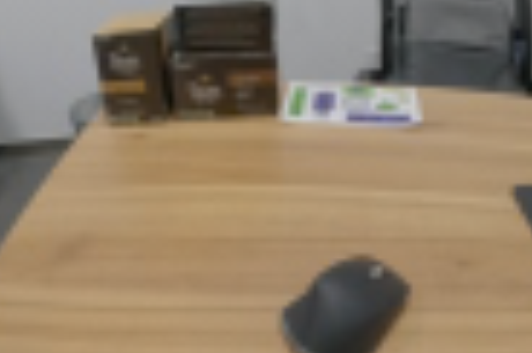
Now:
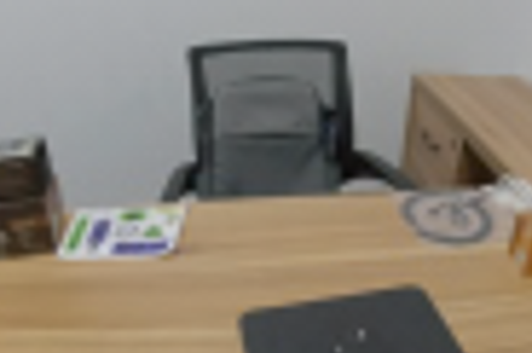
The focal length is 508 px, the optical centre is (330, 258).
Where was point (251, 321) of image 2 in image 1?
[525, 194]
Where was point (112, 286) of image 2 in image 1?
[357, 150]
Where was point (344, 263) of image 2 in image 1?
out of view
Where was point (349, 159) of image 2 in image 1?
[531, 84]
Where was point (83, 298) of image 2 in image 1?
[326, 158]
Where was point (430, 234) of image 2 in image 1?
out of view
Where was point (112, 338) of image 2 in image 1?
[375, 198]
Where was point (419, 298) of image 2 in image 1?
out of view
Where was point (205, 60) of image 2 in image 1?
out of view
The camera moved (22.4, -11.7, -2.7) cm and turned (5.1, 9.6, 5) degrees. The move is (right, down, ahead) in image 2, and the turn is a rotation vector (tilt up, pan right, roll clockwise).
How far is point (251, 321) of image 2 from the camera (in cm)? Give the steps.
Same point in image 1: (525, 194)
Lens distortion: too large to triangulate
Estimated depth ≈ 62.9 cm
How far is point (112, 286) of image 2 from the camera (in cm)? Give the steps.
Same point in image 1: (357, 150)
Lens distortion: too large to triangulate
Estimated depth ≈ 66.6 cm
